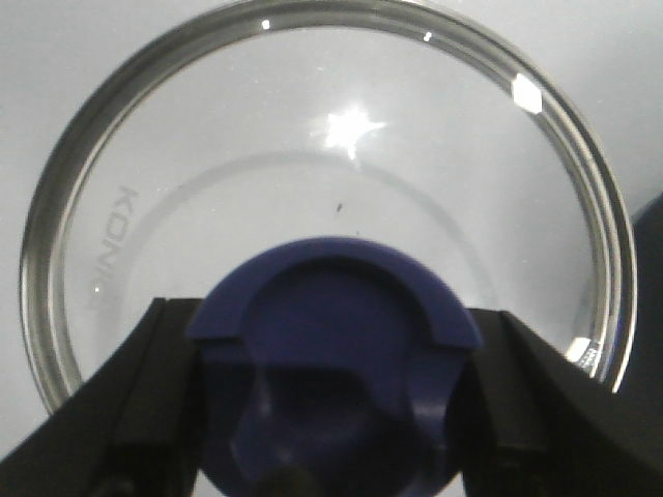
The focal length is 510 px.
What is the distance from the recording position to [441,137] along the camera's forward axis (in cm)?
21.2

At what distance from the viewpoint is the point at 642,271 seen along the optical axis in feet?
0.679

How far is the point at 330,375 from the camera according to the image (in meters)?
0.093

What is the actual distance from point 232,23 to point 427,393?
12.9cm

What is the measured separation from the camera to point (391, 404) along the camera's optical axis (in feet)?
0.301

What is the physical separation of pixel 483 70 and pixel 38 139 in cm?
17.1

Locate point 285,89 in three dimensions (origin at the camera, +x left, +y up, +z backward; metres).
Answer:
(0.019, 0.055, -0.204)

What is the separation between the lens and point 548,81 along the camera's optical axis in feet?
0.576

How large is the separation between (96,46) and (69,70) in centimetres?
1.4

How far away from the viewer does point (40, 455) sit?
0.069 m

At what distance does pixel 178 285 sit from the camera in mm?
213

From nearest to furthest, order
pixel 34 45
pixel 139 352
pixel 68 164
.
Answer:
1. pixel 139 352
2. pixel 68 164
3. pixel 34 45

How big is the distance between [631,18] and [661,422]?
192 millimetres

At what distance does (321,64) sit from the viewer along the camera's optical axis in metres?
0.204

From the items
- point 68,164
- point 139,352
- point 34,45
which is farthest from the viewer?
point 34,45

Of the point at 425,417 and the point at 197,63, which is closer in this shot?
the point at 425,417

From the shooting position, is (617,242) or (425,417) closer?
(425,417)

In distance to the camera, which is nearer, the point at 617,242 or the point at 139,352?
the point at 139,352

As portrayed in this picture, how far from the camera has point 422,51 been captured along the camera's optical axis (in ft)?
0.678

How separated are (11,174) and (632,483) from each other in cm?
22.2

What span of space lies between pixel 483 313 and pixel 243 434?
0.173 ft

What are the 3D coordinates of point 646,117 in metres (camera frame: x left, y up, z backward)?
(-0.133, 0.046, -0.217)

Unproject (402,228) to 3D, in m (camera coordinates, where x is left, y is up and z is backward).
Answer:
(-0.030, 0.000, -0.217)
